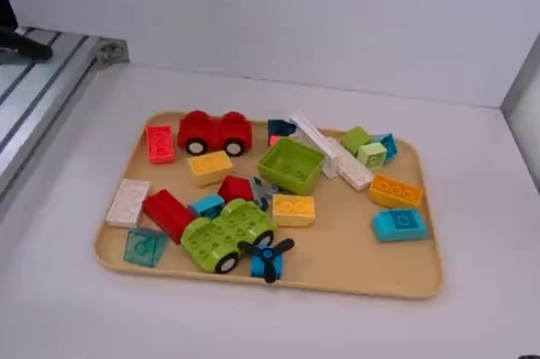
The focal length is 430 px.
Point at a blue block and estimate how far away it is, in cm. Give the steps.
Location: (395, 224)
Opposite edges: (373, 225), (425, 225)
Size in the image = 425 - 373 = 52 px
Actual size ~ 6.1 cm
Depth = focal length * actual size / size in the image = 430 * 6.1 / 52 = 50.4 cm
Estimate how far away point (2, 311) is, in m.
0.40
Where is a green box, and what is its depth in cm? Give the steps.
Location: (289, 165)
Opposite edges: (265, 155), (318, 176)
Size in the image = sqrt((318 - 265)**2 + (176 - 155)**2) = 57 px
Actual size ~ 6.9 cm
Depth = focal length * actual size / size in the image = 430 * 6.9 / 57 = 52.1 cm
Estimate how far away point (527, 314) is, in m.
0.47
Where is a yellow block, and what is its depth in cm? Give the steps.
Location: (293, 211)
Opposite edges: (273, 210), (313, 210)
Size in the image = 313 - 273 = 40 px
Actual size ~ 4.7 cm
Depth = focal length * actual size / size in the image = 430 * 4.7 / 40 = 50.5 cm
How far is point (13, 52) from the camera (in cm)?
59.6
